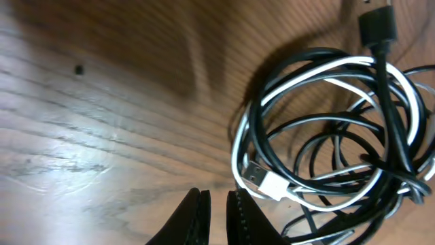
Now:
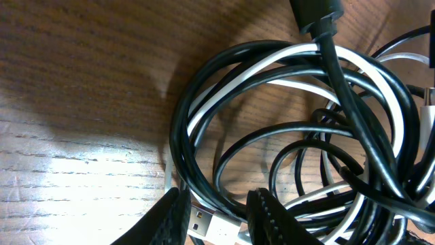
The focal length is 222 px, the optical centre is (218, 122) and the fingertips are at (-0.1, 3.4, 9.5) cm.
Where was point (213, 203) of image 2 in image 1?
[269, 162]
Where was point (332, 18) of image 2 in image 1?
[389, 42]
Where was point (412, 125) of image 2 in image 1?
[422, 126]
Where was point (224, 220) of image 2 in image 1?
[278, 176]
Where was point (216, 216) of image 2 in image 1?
[271, 172]
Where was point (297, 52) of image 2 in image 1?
[357, 61]
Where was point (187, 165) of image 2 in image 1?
[259, 125]
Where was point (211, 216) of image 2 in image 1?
[266, 172]
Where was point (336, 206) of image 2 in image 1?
[358, 178]
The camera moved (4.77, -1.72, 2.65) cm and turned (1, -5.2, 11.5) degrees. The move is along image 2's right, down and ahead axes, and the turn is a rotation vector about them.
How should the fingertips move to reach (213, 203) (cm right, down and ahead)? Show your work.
In image 1: (269, 162)
Lens distortion: small
With the camera's turn undone = (269, 162) rotated by (-1, 5.2, -11.5) degrees = (298, 154)
Disparity in x = 298 - 213 = 85 px
Pixels from centre = 298 - 218 = 80 px
Depth = (focal length * move right - pixels from centre * move ahead) / disparity = (222 * 4.77 - 80 * 2.65) / 85 = (1058.94 - 212) / 85 = 846.94 / 85 = 10.0 cm
Right of the camera = (x - centre x) * depth / focal length = (213 - 218) * 10.0 / 222 = -0.2 cm
Down from the camera = (y - centre y) * depth / focal length = (203 - 122) * 10.0 / 222 = 3.6 cm
From the fingertips = (right, down, depth) - fingertips = (-0.2, 3.6, 10.0) - (-0.1, 3.4, 9.5) = (-0.1, 0.2, 0.5) cm
Between the fingers? yes
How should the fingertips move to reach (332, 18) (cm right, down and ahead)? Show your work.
In image 1: (389, 42)
Lens distortion: small
With the camera's turn undone = (389, 42) rotated by (-1, 5.2, -11.5) degrees = (401, 4)
Disparity in x = 401 - 332 = 69 px
Pixels from centre = 401 - 218 = 183 px
Depth = (focal length * move right - pixels from centre * move ahead) / disparity = (222 * 4.77 - 183 * 2.65) / 69 = (1058.94 - 484.95) / 69 = 573.99 / 69 = 8.3 cm
Right of the camera = (x - centre x) * depth / focal length = (332 - 218) * 8.3 / 222 = 4.3 cm
Down from the camera = (y - centre y) * depth / focal length = (18 - 122) * 8.3 / 222 = -3.9 cm
From the fingertips = (right, down, depth) - fingertips = (4.3, -3.9, 8.3) - (-0.1, 3.4, 9.5) = (4.4, -7.3, -1.2) cm
Between the fingers? no
